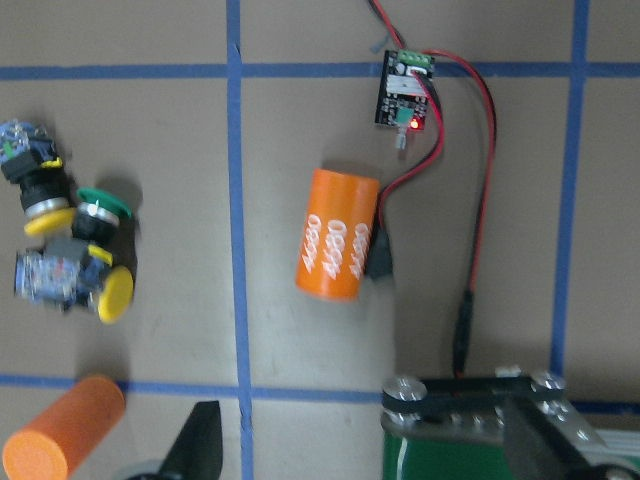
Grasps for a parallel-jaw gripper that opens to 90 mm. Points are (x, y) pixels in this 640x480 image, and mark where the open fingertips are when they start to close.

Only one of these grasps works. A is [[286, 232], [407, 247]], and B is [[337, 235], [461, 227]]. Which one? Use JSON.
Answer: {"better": "A", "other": "finger_hits_object"}

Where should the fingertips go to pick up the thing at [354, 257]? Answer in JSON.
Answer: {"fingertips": [[291, 223], [406, 245]]}

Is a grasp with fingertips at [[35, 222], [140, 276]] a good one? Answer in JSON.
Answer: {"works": true}

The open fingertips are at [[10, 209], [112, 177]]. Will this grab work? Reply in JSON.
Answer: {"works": false, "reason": "slips"}

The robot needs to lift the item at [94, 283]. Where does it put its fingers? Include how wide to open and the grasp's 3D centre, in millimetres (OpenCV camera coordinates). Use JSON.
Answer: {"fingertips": [[12, 262], [120, 244]], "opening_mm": 85, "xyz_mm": [-185, 8, 333]}

